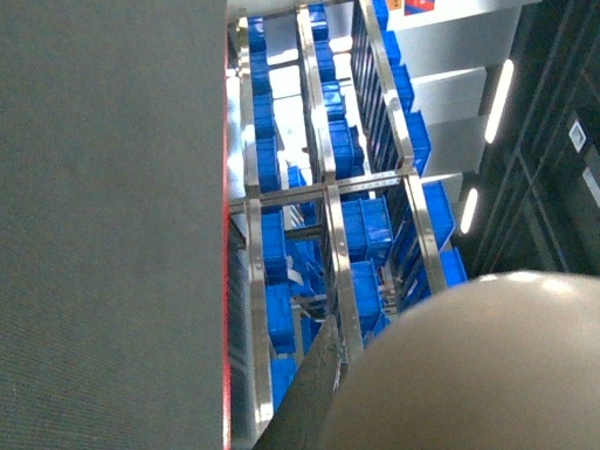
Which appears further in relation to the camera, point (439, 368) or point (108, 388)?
point (108, 388)

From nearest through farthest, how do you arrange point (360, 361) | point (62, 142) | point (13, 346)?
point (360, 361) → point (13, 346) → point (62, 142)

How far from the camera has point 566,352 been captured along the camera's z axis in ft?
0.236

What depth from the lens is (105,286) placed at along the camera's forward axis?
1.160ft

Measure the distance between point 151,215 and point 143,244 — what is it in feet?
0.137

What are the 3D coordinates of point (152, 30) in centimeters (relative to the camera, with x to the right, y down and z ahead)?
(-17.2, -22.8, 54.7)

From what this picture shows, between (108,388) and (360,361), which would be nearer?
(360,361)

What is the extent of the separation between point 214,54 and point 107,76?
1.474ft

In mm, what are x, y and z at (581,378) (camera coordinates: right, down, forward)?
(42, 23, 69)

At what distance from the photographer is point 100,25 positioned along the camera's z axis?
416 millimetres

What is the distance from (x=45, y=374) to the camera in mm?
273

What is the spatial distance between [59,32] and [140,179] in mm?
145

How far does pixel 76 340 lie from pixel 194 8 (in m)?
0.610

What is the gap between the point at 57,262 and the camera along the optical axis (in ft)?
0.989

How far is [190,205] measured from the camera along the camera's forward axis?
573mm

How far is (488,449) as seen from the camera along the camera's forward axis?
6.7 cm

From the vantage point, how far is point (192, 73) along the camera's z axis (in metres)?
0.676

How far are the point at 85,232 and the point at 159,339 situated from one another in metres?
0.134

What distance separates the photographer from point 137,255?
412 millimetres

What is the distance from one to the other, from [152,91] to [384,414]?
50.1 centimetres

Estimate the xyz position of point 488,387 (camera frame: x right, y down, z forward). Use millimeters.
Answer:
(30, 26, 73)

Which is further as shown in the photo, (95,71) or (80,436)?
(95,71)

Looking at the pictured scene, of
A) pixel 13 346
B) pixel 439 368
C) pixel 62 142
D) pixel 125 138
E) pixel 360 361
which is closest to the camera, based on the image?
pixel 439 368
